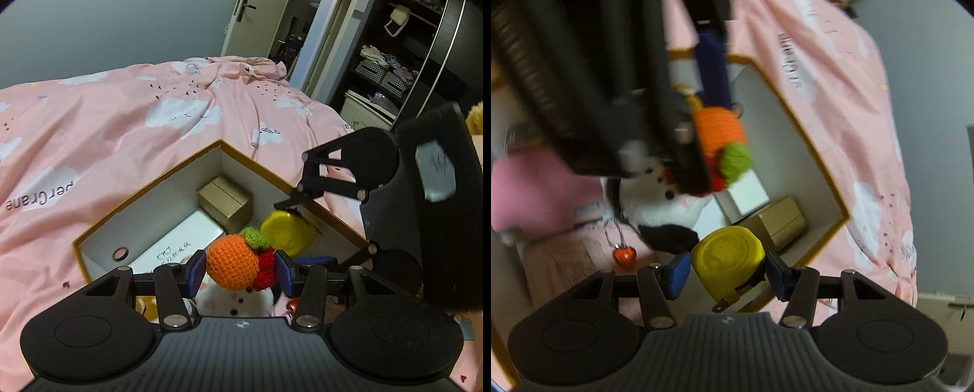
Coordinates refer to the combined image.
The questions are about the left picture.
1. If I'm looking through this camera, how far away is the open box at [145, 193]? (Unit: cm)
approx. 22.9 cm
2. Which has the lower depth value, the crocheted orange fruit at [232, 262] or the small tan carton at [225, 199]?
the crocheted orange fruit
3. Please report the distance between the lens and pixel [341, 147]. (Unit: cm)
approx. 15.1 cm
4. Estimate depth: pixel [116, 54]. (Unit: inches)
approx. 47.7 in
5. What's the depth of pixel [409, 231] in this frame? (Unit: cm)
approx. 11.3 cm
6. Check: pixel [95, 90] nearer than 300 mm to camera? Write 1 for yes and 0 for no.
0
